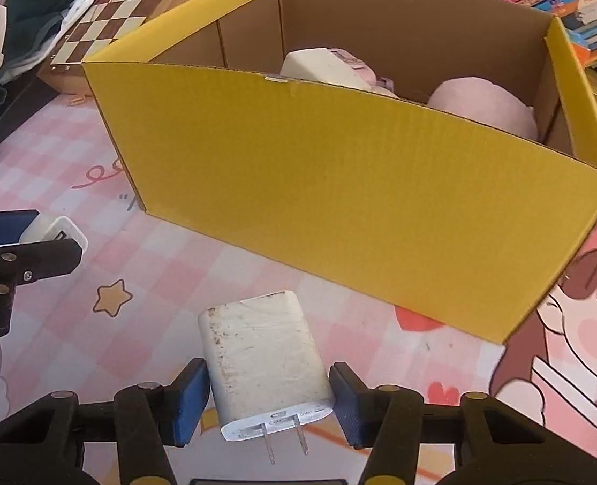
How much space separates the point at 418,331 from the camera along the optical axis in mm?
197

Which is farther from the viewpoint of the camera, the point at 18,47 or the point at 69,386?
the point at 18,47

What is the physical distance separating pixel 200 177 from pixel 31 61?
14.87 inches

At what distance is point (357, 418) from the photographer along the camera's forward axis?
9.4 centimetres

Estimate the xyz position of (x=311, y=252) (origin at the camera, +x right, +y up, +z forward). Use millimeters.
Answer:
(7, -5, 203)

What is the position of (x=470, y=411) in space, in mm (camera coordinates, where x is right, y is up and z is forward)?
(40, -37, 79)

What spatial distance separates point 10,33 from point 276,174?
0.440 meters

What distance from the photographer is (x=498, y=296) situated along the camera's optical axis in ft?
0.532

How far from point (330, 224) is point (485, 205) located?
0.234ft

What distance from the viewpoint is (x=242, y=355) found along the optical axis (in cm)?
13.0

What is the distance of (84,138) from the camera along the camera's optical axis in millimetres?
333

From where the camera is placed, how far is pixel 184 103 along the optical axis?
0.526 ft

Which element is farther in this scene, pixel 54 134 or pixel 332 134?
pixel 54 134

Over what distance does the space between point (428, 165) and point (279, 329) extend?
0.077 m

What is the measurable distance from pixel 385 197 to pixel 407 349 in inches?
3.29

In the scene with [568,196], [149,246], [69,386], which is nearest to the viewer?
[568,196]

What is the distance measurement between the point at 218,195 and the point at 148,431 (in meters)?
0.146

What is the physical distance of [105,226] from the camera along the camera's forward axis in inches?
10.04

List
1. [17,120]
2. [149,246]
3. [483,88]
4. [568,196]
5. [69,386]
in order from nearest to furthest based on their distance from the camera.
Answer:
[568,196] < [69,386] < [483,88] < [149,246] < [17,120]

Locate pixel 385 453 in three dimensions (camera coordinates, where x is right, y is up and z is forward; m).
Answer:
(0.017, -0.039, 0.066)

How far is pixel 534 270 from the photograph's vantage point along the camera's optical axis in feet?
0.464

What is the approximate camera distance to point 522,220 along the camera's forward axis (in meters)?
0.127

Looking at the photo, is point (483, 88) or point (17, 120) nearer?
point (483, 88)
